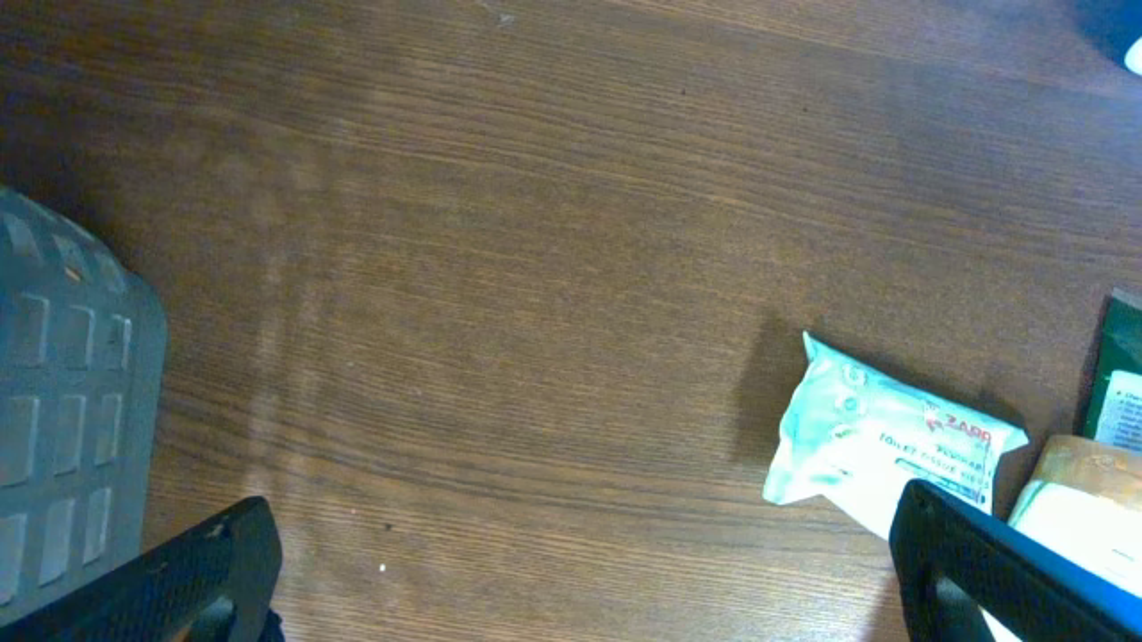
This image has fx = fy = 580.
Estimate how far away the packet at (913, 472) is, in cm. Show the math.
Real size ≈ 10.4 cm
Edge pixels: (784, 416), (990, 507)
Size in the image = √((990 − 784)² + (507 − 416)²) = 225 px
Depth = focal length × real size / size in the image = 580 × 10.4 / 225 = 26.8 cm
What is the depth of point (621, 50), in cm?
31.4
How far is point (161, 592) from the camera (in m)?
0.065
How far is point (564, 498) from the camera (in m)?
0.284
